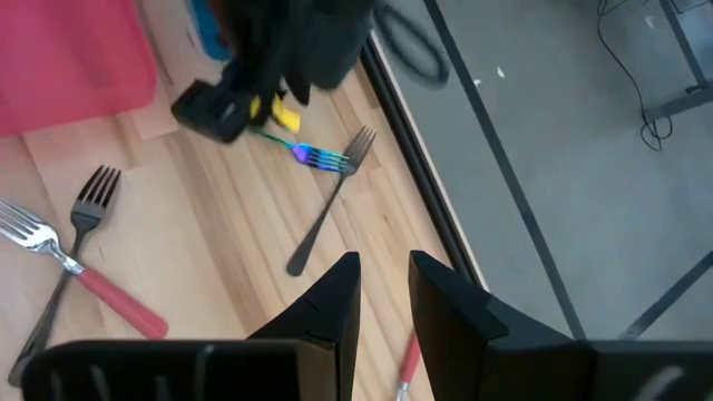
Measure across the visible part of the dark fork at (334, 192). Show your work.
Real size ≈ 21.5 cm
Opposite edges: (290, 273), (369, 128)
Size in pixels = sqrt((369 - 290)^2 + (273 - 128)^2) = 165 px
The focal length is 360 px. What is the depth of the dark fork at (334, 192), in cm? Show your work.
Distance = focal length * real size / size in pixels = 360 * 21.5 / 165 = 46.9 cm
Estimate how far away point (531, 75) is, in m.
1.848
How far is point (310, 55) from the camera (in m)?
0.253
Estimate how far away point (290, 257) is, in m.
0.418
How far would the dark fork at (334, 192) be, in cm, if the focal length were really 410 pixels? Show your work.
Distance = focal length * real size / size in pixels = 410 * 21.5 / 165 = 53.4 cm
